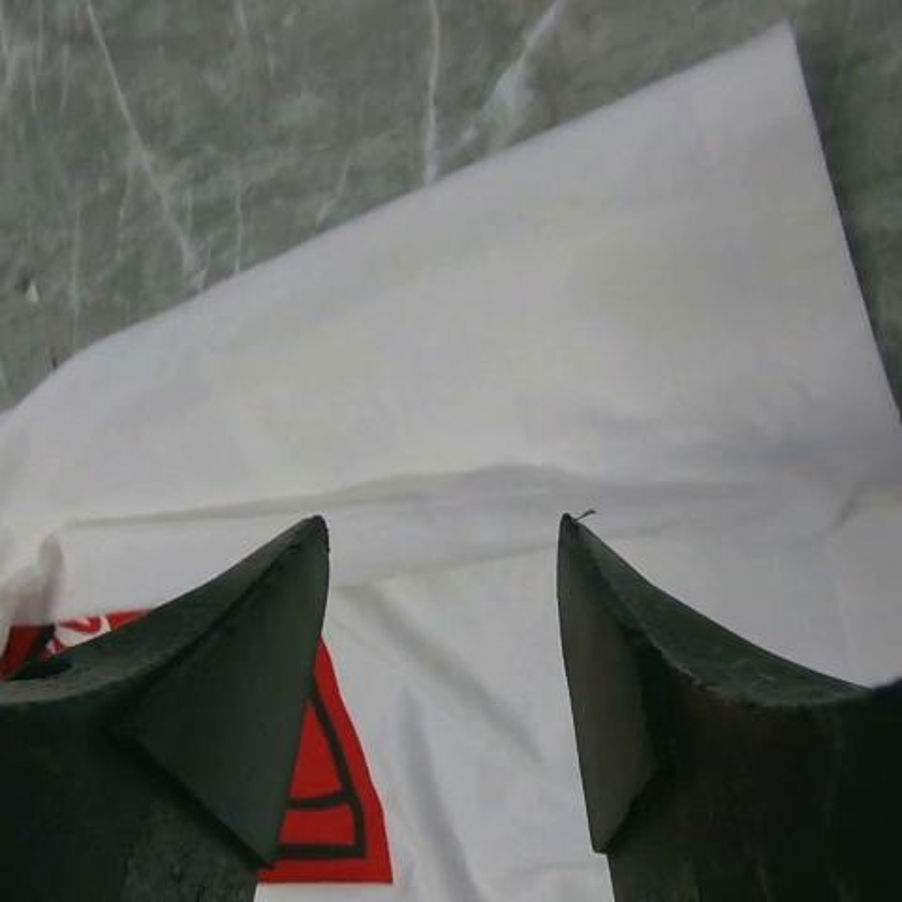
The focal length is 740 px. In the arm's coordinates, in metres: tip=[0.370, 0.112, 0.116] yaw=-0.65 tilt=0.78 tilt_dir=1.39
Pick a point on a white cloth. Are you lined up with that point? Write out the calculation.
White cloth: pixel (611, 320)
Where the gripper would land if lowered straight down: (579, 446)
Error right in the image ~ 0.009 m
Error up in the image ~ 0.041 m
Image right, in the arm's axes = (cos(yaw), sin(yaw)) = (cos(-0.65), sin(-0.65)) = (0.796, -0.605)
Image up, in the arm's axes = (-sin(yaw), cos(yaw)) = (0.605, 0.796)
Move = error right * image right + error up * image up = 0.009 * (0.796, -0.605) + 0.041 * (0.605, 0.796) = (0.032, 0.027) m
New position = tip + move = (0.370, 0.112) + (0.032, 0.027) = (0.402, 0.139) m
Distance to move = sqrt(0.032**2 + 0.027**2) = 0.042 m
Lined up (within 0.02 m)? 0.042 >= 0.02, so no
